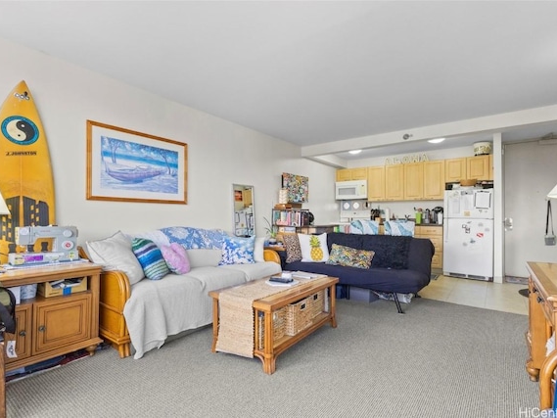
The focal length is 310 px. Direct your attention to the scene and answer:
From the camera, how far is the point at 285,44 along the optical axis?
2.40m

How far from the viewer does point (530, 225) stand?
5148 millimetres

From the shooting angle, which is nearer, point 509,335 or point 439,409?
point 439,409

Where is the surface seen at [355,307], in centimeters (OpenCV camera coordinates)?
(89, 114, 350)

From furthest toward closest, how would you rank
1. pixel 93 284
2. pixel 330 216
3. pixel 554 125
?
1. pixel 330 216
2. pixel 554 125
3. pixel 93 284

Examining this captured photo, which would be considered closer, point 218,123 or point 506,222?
point 218,123

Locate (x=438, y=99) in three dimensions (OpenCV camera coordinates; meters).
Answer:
(1.81, -1.24, 3.43)

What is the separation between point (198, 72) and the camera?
115 inches

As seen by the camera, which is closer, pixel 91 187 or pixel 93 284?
pixel 93 284

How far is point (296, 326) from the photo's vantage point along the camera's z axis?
2.37 m

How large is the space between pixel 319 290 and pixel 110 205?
2210mm

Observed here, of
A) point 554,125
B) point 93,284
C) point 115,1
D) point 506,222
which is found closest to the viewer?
point 115,1

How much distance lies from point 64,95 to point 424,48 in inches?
123

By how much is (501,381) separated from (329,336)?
1.24m

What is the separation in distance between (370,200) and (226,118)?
369cm

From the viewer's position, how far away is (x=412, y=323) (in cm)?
296

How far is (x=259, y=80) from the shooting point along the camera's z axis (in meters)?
3.06

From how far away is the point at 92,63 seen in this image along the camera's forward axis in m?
2.79

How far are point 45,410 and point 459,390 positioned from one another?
2.35 meters

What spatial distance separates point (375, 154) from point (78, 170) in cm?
532

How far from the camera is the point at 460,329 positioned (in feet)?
9.19

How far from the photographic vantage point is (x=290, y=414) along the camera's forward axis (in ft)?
5.32

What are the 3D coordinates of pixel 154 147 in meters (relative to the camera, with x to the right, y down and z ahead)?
(-1.39, -0.69, 3.46)
